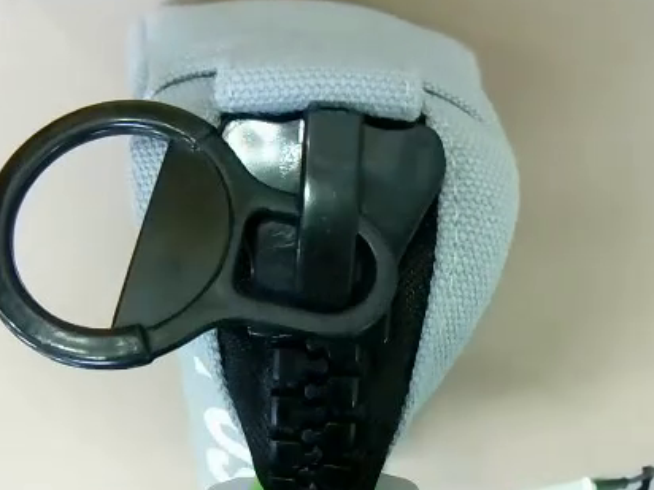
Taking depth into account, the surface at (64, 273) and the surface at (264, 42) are 13.3 centimetres apart.
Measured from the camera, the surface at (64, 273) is 19.6 centimetres away.
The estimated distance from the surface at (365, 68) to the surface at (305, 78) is 1.1 centimetres.
